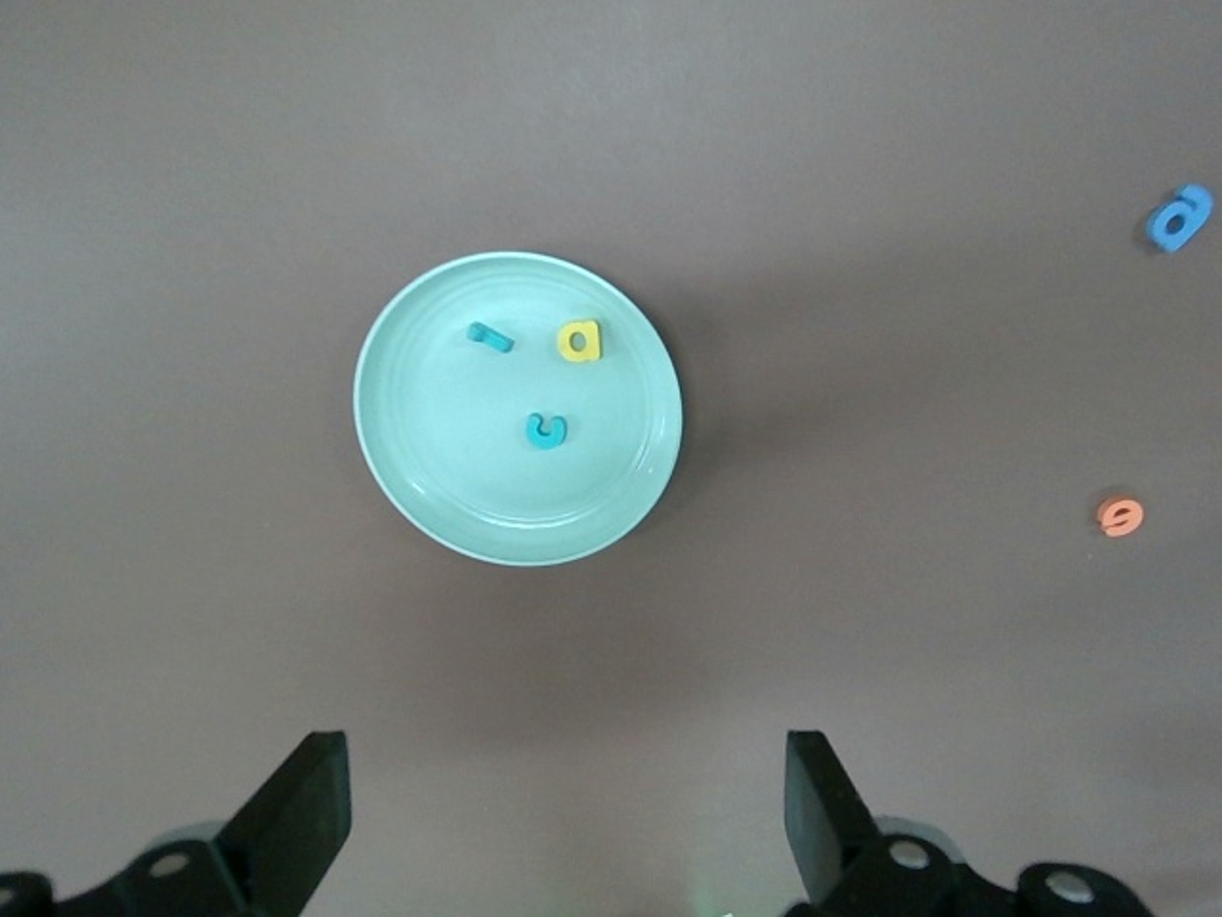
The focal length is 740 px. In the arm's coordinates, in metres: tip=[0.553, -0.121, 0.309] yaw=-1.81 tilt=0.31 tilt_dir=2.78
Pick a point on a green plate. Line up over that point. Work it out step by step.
Green plate: pixel (443, 402)
Spot straight below the gripper: (618, 371)
Error right in the picture ≈ -0.109 m
Error up in the picture ≈ -0.019 m
Picture right, in the arm's axes = (cos(yaw), sin(yaw)) = (cos(-1.81), sin(-1.81)) = (-0.237, -0.972)
Picture up, in the arm's axes = (-sin(yaw), cos(yaw)) = (0.972, -0.237)
Move = error right * picture right + error up * picture up = -0.109 * (-0.237, -0.972) + (-0.019) * (0.972, -0.237) = (0.007, 0.110) m
New position = tip + move = (0.553, -0.121) + (0.007, 0.110) = (0.560, -0.011) m
Length of the move = sqrt(0.007^2 + 0.110^2) = 0.110 m
Already lined up (within 0.02 m)? 0.110 >= 0.02, so no
